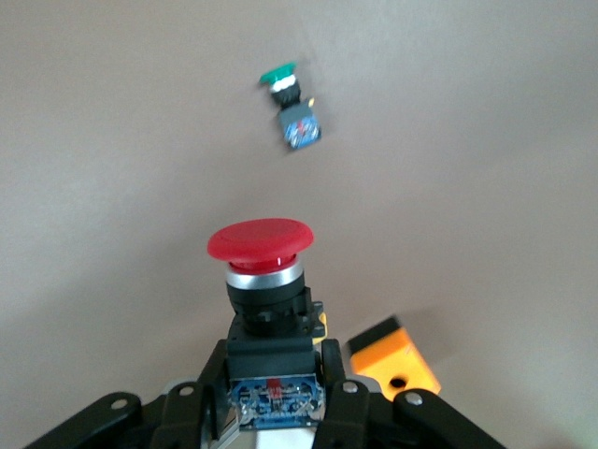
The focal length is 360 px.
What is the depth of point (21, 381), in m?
0.470
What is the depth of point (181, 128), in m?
0.379
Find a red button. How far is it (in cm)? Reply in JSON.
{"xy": [258, 247], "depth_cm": 12.9}
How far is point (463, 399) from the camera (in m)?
0.499
